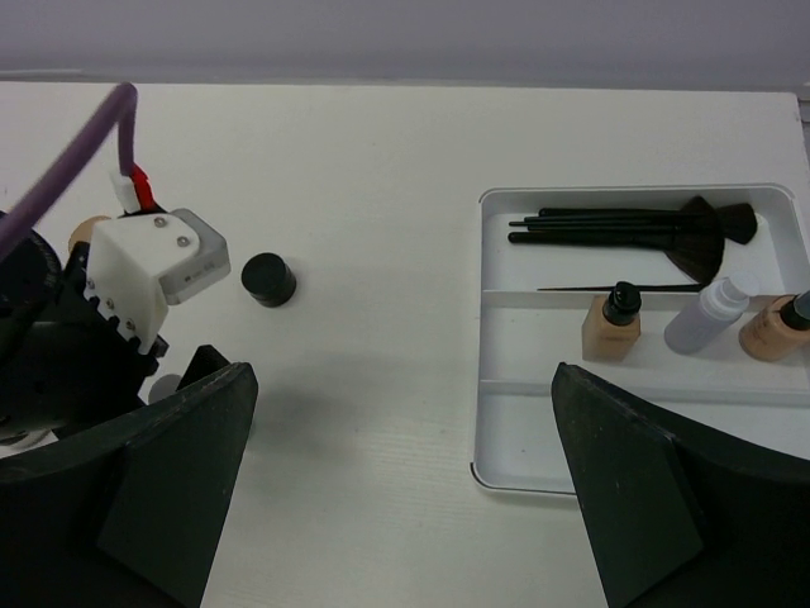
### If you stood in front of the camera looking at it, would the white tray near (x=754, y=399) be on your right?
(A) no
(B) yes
(A) no

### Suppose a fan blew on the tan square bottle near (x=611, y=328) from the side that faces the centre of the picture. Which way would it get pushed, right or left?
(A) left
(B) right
(B) right

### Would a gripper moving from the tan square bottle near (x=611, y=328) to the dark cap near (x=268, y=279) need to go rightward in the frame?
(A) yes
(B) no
(B) no

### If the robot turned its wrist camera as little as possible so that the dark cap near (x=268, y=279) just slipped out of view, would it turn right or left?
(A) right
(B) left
(A) right

